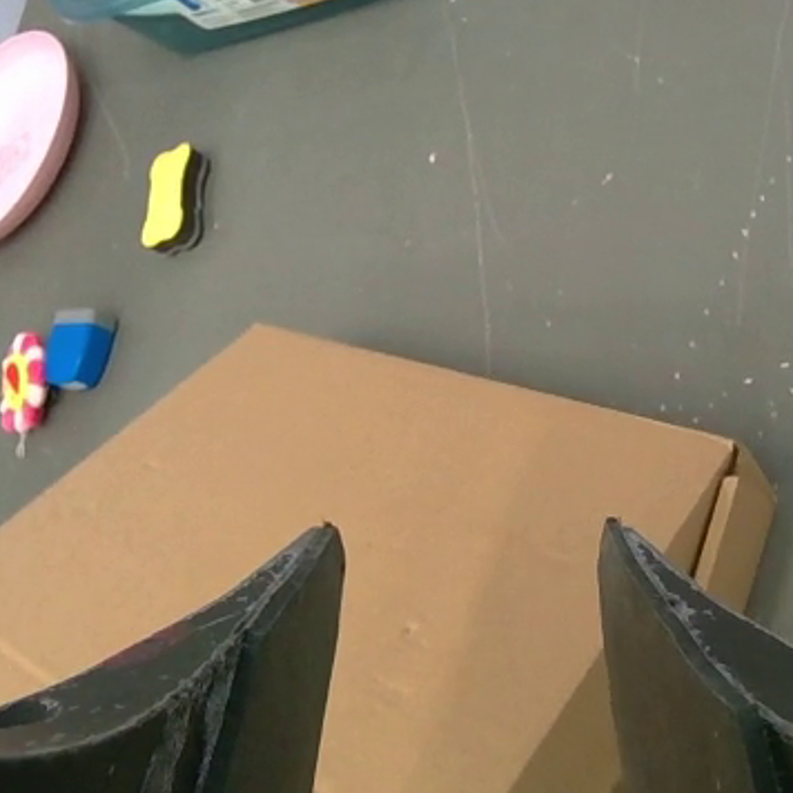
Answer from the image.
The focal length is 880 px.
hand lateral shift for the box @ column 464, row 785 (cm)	0.4 to the left
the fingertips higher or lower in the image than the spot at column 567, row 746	higher
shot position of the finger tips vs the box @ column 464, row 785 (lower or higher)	higher
